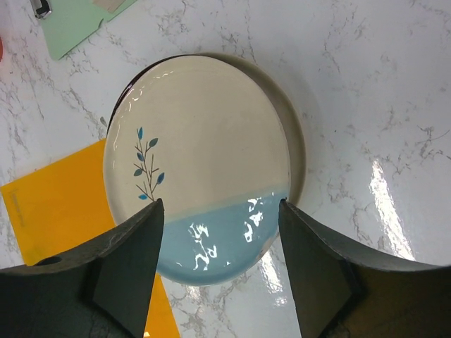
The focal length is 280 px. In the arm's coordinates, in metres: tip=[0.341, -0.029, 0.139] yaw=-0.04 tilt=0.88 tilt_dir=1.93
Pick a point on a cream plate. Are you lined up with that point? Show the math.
Cream plate: pixel (196, 141)
Going straight down, the gripper lands at: (261, 188)
Error right in the image ≈ -0.062 m
Error up in the image ≈ 0.039 m
Image right, in the arm's axes = (cos(yaw), sin(yaw)) = (cos(-0.04), sin(-0.04)) = (0.999, -0.040)
Image up, in the arm's axes = (-sin(yaw), cos(yaw)) = (0.040, 0.999)
Move = error right × image right + error up × image up = -0.062 × (0.999, -0.040) + 0.039 × (0.040, 0.999) = (-0.060, 0.041) m
New position = tip + move = (0.341, -0.029) + (-0.060, 0.041) = (0.281, 0.012) m
Distance to move = √((-0.060)² + 0.041²) = 0.073 m
Lined up (within 0.02 m)? 0.073 ≥ 0.02, so no
